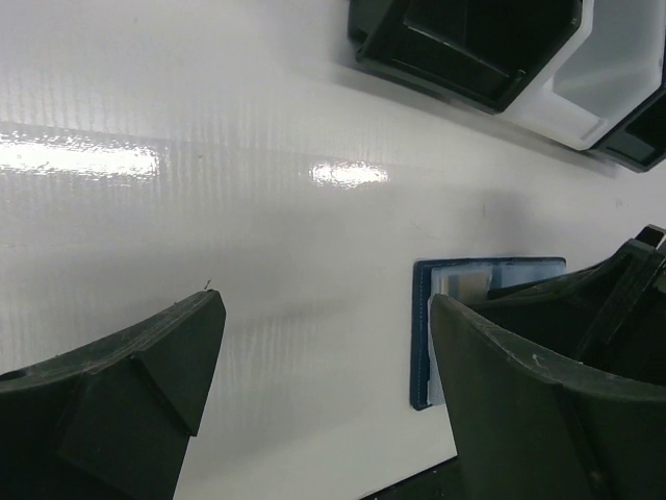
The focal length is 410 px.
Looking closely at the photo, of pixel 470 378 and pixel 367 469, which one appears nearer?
pixel 470 378

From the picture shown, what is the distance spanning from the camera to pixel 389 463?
10.91 inches

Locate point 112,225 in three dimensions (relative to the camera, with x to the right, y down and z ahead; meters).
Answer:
(-0.098, -0.013, 0.177)

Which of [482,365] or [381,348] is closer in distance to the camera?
[482,365]

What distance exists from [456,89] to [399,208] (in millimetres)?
81

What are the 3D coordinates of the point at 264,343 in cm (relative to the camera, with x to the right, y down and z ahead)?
(-3.9, 4.8, 22.0)

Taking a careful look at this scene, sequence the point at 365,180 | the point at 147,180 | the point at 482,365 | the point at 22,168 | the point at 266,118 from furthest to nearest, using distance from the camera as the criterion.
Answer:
the point at 365,180 → the point at 266,118 → the point at 147,180 → the point at 22,168 → the point at 482,365

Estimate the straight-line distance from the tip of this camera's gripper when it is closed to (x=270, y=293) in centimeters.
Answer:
7.8

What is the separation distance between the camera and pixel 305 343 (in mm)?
234

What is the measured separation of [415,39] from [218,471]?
0.814ft

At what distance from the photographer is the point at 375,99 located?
0.254 meters

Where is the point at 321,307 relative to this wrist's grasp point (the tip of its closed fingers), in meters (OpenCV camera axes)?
(-0.005, 0.015, 0.089)

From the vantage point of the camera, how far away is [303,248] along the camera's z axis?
0.230 metres

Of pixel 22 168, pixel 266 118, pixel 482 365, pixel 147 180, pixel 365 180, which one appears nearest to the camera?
pixel 482 365

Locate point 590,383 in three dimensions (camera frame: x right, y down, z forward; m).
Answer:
(0.043, 0.022, 0.069)

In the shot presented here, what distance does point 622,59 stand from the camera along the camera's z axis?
0.317 meters

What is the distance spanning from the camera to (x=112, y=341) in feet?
0.304

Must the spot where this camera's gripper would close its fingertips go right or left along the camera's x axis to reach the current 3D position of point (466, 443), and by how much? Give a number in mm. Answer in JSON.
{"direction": "right", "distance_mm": 38}

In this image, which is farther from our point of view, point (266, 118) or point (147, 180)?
point (266, 118)

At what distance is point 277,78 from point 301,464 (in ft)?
0.715

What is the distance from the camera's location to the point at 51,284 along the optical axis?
16.6 centimetres

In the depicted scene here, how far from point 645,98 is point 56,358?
397 millimetres

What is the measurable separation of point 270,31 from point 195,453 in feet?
0.722

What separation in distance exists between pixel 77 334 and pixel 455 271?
9.07 inches

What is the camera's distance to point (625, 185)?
1.486 ft

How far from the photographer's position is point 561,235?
1.255 ft

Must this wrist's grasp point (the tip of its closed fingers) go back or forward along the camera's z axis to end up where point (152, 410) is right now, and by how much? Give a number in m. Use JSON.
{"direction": "back", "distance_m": 0.055}
